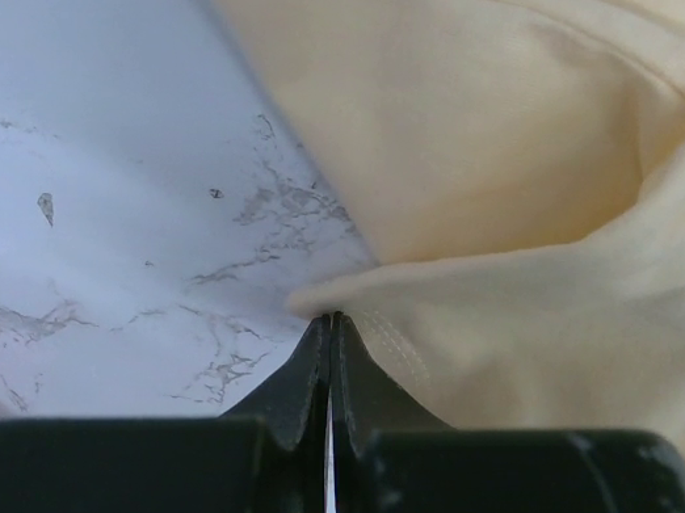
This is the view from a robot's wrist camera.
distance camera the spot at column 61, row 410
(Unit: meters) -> Approx. 0.218m
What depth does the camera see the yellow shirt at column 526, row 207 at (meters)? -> Approx. 0.128m
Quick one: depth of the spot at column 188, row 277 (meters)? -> Approx. 0.163m
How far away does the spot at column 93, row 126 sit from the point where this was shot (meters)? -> Approx. 0.143m
